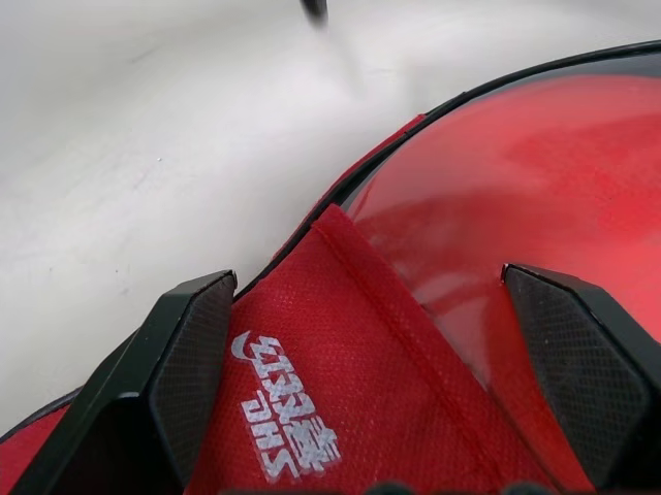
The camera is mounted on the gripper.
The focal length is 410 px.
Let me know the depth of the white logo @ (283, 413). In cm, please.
8.7 centimetres
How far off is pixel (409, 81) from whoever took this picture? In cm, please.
19.3 centimetres
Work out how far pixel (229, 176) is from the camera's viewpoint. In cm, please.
17.5 centimetres
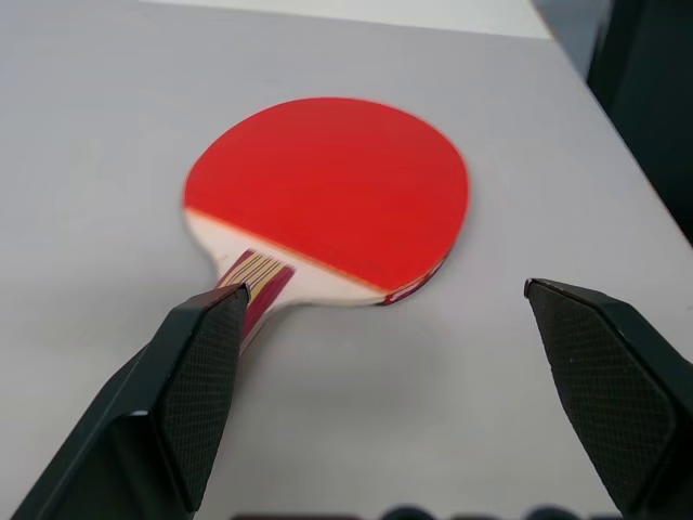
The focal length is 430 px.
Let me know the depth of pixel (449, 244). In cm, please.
21.2 centimetres
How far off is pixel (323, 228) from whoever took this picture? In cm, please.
21.7 centimetres
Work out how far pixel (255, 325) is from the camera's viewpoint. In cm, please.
18.2 centimetres
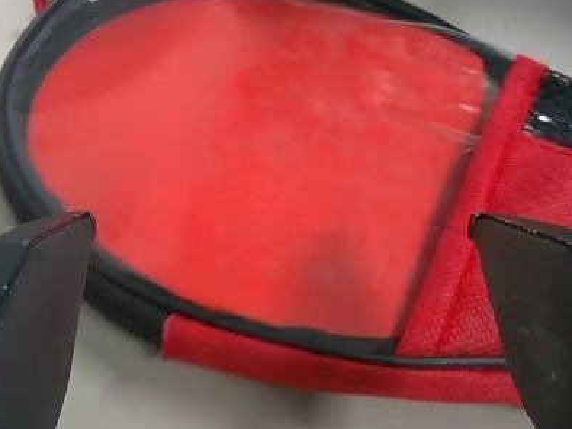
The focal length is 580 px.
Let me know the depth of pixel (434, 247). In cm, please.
15.9 centimetres
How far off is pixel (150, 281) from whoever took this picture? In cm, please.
13.9 centimetres
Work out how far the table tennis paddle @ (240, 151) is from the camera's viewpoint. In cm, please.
16.9 centimetres
